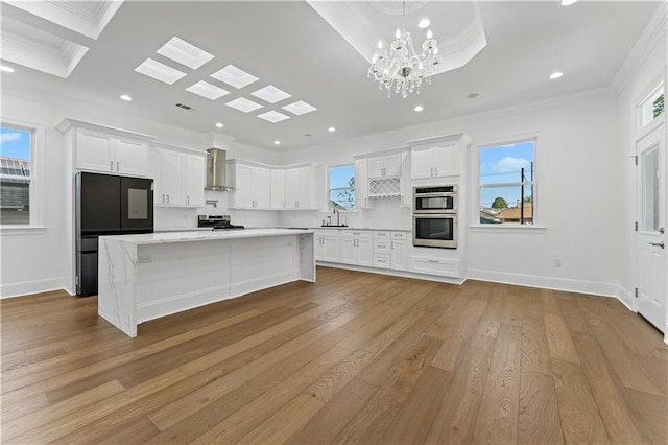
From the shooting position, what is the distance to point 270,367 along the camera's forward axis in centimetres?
208

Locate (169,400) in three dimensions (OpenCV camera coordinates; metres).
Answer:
(-1.00, 1.08, 1.69)

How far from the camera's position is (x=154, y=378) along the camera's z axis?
6.27 ft

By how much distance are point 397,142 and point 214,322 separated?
5039 millimetres

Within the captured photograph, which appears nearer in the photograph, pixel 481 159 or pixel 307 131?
pixel 481 159

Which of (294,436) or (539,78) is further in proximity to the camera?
(539,78)

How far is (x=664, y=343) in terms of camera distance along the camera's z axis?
2486 mm

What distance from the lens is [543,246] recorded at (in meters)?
4.53

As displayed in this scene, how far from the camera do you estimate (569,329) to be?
9.27ft

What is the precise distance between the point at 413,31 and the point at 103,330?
4.59m

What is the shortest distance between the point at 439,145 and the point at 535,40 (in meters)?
2.09

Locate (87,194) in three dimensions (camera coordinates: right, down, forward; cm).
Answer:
(-357, -40, 402)

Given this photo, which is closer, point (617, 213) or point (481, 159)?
point (617, 213)

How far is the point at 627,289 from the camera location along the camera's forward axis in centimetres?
366

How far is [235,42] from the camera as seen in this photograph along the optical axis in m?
3.03

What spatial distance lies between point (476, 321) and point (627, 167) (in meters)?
3.07

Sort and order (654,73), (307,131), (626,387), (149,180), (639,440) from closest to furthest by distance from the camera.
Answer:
(639,440) → (626,387) → (654,73) → (149,180) → (307,131)

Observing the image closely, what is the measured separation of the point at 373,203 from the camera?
6.39 m

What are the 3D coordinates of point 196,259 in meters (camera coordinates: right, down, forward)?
(-1.66, 0.45, 3.38)

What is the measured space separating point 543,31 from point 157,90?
16.2 ft

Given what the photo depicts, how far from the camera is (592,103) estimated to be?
4164 millimetres

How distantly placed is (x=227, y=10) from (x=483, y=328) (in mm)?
3963

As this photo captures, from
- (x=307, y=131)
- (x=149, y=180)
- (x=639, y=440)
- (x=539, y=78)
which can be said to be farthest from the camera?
(x=307, y=131)
